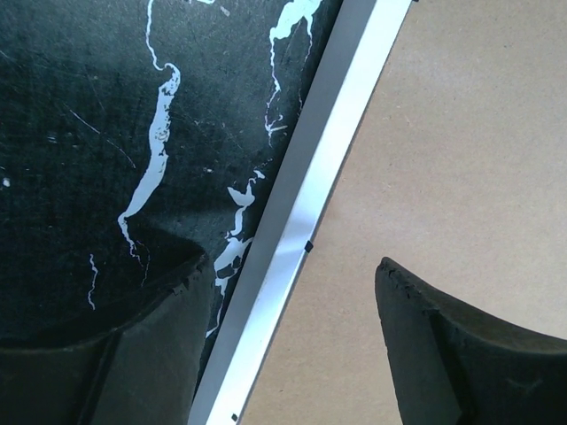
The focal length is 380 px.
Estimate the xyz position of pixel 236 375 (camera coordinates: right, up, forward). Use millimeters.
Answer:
(-21, -74, 174)

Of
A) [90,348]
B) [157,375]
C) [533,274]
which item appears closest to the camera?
[90,348]

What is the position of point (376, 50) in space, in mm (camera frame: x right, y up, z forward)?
(32, 56, 130)

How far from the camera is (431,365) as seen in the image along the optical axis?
8.4 cm

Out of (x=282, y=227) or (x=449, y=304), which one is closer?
(x=449, y=304)

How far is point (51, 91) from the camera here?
9.4cm

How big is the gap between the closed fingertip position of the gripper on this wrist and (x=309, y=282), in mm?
33

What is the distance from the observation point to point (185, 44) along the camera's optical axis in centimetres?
10.6

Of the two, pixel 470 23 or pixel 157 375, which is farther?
pixel 470 23

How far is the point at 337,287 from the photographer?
0.618 feet

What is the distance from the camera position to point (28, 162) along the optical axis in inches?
3.89

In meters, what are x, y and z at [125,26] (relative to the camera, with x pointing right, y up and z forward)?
(-0.039, 0.046, 0.096)

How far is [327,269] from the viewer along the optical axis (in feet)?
0.59

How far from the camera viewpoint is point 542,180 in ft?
0.70

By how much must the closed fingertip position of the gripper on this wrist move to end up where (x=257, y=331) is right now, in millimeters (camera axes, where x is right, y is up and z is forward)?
(-15, -33, 18)

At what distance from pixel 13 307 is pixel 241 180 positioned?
80mm

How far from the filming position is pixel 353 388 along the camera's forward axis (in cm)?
24.0

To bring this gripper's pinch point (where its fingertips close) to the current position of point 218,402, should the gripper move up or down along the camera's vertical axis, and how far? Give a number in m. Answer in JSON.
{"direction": "down", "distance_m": 0.068}

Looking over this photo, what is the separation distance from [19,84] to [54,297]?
65 mm

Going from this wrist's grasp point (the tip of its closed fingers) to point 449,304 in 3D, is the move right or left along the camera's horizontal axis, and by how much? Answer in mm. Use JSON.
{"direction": "right", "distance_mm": 38}

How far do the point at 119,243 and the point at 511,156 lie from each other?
0.628ft

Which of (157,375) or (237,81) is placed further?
(237,81)

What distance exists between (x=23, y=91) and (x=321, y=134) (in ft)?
0.28

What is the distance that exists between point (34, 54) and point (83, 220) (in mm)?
46

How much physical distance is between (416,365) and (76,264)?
0.339ft

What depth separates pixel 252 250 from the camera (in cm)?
15.7

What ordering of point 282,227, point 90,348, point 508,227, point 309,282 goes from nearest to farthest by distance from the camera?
point 90,348 < point 282,227 < point 309,282 < point 508,227
